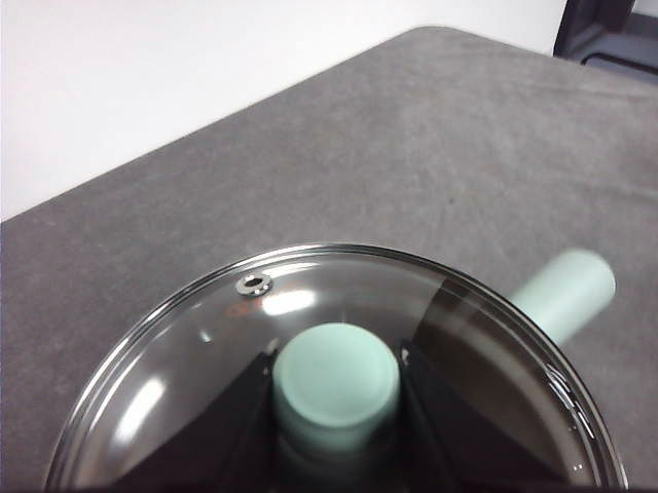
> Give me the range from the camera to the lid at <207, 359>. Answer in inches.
6.6
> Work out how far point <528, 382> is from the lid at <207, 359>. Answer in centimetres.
11.1
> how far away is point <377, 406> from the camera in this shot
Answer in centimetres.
10.0
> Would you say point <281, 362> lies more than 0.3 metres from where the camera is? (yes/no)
No.
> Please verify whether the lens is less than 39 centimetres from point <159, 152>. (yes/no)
No.
